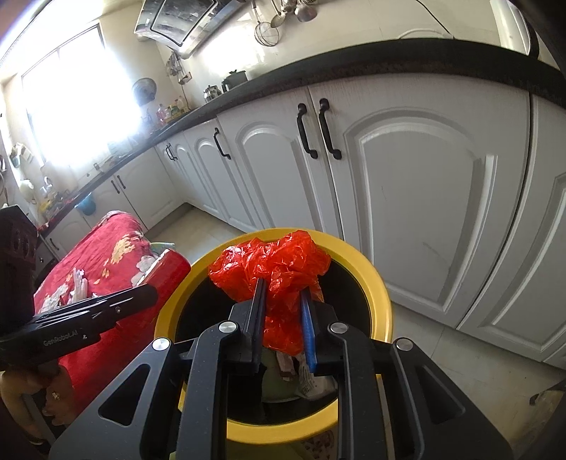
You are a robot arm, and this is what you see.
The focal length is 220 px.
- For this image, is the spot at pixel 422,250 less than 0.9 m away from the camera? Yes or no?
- Yes
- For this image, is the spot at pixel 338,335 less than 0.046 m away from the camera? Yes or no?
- No
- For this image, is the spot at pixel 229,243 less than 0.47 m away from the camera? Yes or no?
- Yes
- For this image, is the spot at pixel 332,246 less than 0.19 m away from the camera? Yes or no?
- No
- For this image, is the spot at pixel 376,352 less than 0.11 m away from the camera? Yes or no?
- Yes
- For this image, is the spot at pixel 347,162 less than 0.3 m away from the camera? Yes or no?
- No
